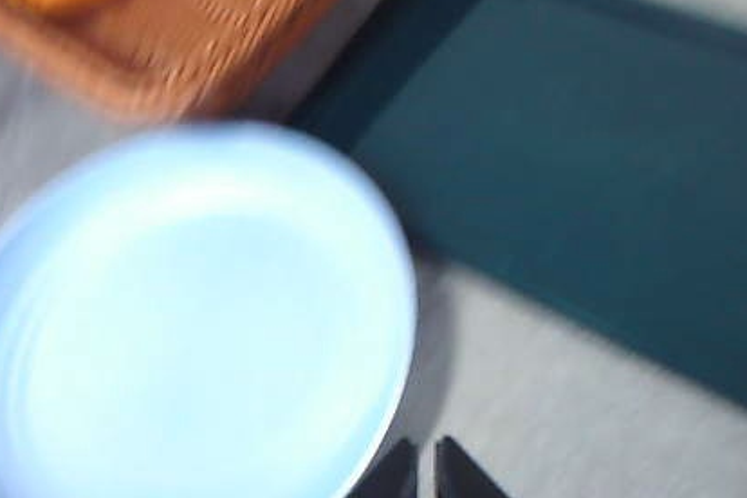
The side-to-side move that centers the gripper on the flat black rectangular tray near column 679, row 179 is 11cm to the right.
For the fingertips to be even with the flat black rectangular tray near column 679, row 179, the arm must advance 22cm.
